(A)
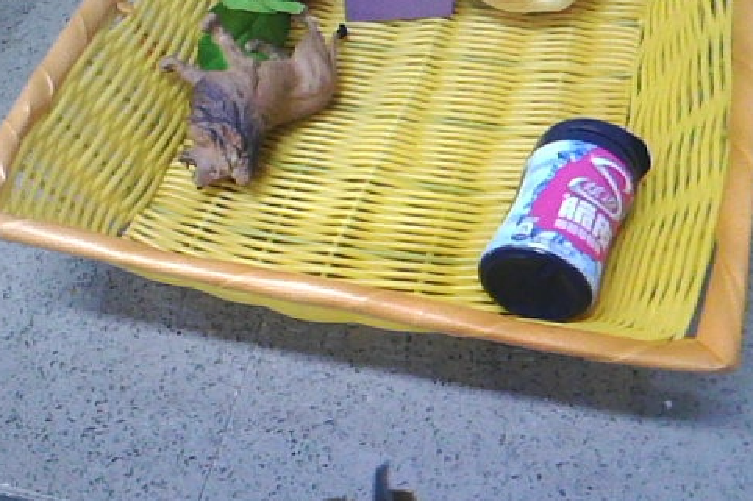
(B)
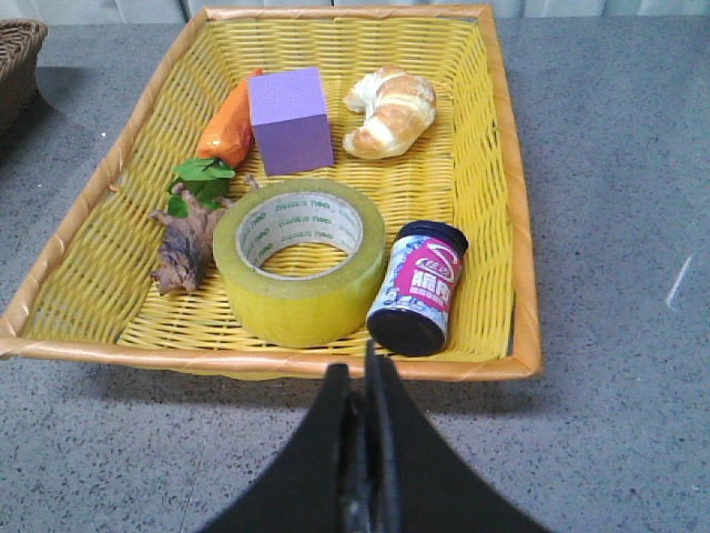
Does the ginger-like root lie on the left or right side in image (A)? Left.
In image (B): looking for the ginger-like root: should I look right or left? Left.
